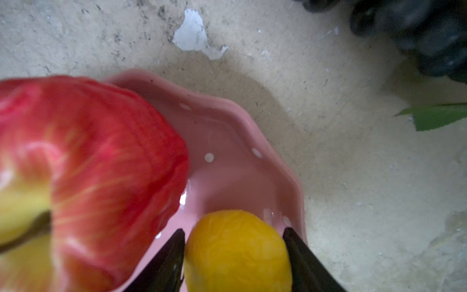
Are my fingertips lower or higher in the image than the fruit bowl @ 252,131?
lower

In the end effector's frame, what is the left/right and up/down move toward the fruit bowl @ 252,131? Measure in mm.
right: 10 mm, up: 56 mm

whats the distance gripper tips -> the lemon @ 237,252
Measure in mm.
29 mm

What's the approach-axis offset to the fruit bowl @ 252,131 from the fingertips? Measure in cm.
1.7 cm

